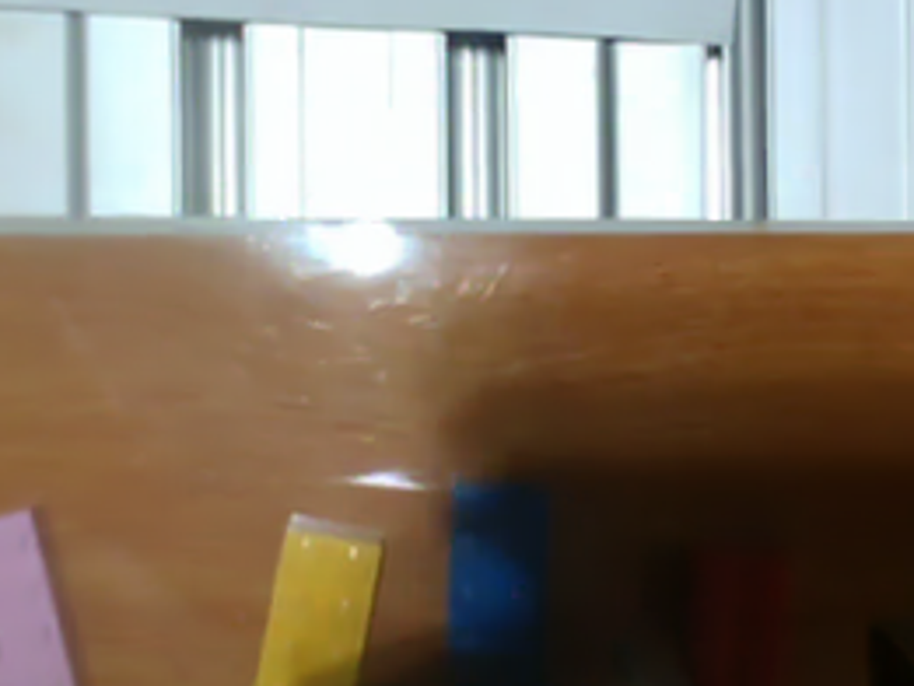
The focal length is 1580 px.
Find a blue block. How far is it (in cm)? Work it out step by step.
Location: (502, 516)
Opposite edges: (449, 598), (544, 598)
Size in the image = 544 - 449 = 95 px
Real size ≈ 1.6 cm
Depth = focal length · real size / size in the image = 1580 · 1.6 / 95 = 26.6 cm
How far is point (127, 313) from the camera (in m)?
0.265
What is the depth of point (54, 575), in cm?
26.3
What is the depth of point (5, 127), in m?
0.267
